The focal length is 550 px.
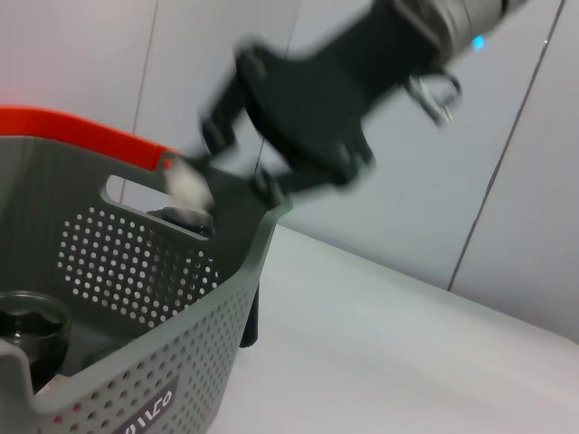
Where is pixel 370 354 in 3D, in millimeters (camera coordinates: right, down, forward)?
(98, 151, 621)

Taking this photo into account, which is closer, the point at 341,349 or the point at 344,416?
the point at 344,416

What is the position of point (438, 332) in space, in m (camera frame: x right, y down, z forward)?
(0.204, 0.147, 0.729)

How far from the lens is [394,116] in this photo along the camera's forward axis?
892 mm

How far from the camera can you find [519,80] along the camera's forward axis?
81.8 cm

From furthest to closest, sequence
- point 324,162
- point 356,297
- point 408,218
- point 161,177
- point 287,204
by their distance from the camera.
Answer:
point 408,218 > point 356,297 > point 161,177 > point 287,204 > point 324,162

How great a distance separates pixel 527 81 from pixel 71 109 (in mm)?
635

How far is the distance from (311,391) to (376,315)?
228mm

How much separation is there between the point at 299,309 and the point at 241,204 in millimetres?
274

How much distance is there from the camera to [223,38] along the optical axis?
2.438 ft

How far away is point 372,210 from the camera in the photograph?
3.062 ft

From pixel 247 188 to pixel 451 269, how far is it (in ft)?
1.859

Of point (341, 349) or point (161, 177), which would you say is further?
point (341, 349)

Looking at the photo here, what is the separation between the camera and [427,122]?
87.6 centimetres

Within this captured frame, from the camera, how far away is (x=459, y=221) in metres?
0.885

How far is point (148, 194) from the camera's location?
707 mm

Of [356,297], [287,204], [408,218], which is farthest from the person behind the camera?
[408,218]

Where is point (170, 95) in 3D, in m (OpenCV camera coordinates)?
(-0.137, -0.153, 0.673)

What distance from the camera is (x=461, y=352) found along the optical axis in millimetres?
692

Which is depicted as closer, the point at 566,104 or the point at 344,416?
the point at 344,416

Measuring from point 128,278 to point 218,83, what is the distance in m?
0.374

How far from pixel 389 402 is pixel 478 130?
0.483m

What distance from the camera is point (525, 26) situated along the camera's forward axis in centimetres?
80.5
